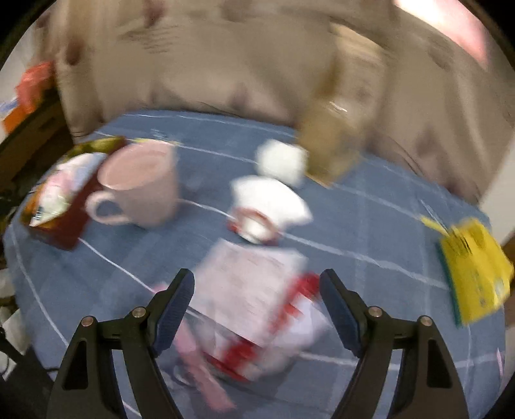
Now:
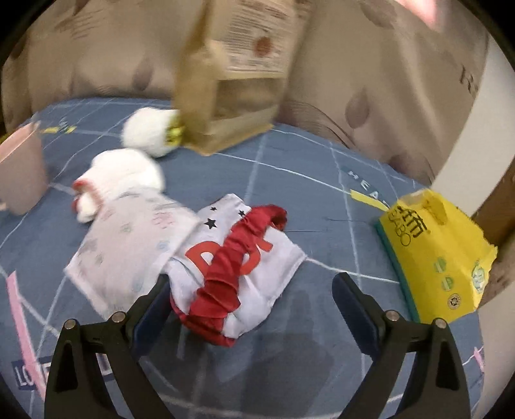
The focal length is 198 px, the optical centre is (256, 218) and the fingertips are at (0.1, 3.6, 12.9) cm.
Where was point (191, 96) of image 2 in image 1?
[316, 138]
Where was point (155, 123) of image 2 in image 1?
[291, 160]
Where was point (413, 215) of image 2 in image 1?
[463, 241]
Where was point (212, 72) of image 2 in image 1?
[339, 124]
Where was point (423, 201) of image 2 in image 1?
[470, 229]
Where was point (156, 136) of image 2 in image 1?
[292, 170]
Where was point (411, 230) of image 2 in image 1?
[460, 251]
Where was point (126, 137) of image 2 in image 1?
[263, 167]
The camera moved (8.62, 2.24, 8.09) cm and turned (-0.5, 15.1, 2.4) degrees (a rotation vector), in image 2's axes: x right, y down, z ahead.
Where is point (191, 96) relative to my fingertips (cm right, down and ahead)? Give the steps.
In image 1: (316, 138)
Lens distortion: too large to triangulate
Depth by eye ~ 18.4 cm
Right of the camera ~ -7.4 cm
Down from the camera ~ -13.8 cm
From the fingertips = (right, down, depth) - fingertips = (-7.4, -13.8, 18.4) - (0.1, 3.6, 12.9) = (-7.5, -17.4, 5.5) cm
Between the fingers? no
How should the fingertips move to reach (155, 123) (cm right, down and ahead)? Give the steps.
In image 1: (291, 160)
Lens distortion: too large to triangulate
Depth by eye ~ 18.1 cm
Right of the camera ~ -11.2 cm
Down from the camera ~ -10.5 cm
From the fingertips = (right, down, depth) - fingertips = (-11.2, -10.5, 18.1) - (0.1, 3.6, 12.9) = (-11.3, -14.1, 5.2) cm
Between the fingers? no
